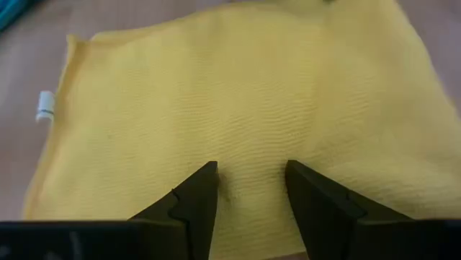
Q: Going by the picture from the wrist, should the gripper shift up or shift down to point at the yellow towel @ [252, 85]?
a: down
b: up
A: b
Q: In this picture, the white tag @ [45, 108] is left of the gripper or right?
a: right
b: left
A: b
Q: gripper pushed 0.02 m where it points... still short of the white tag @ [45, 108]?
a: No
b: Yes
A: b
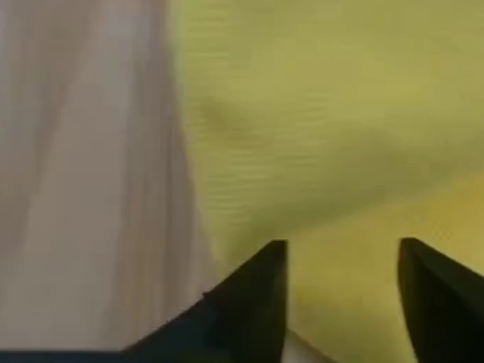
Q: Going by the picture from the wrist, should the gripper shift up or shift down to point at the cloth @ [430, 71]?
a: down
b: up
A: b
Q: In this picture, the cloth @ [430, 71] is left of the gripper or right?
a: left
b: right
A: b
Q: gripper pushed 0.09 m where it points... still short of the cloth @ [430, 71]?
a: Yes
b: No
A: b
